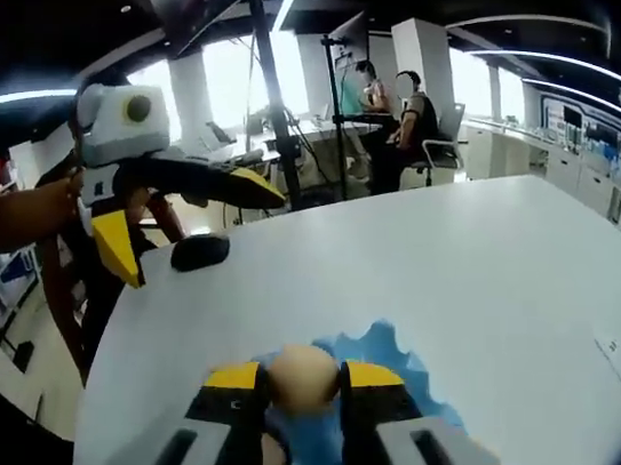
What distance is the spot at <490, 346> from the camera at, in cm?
15.4 cm.
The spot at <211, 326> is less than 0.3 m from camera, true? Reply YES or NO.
YES.
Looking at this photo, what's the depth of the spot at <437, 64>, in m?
2.993 m.
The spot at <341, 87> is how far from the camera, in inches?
54.6 in.
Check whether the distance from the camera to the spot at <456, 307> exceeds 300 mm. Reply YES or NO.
NO.
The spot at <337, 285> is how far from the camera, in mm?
260 mm.
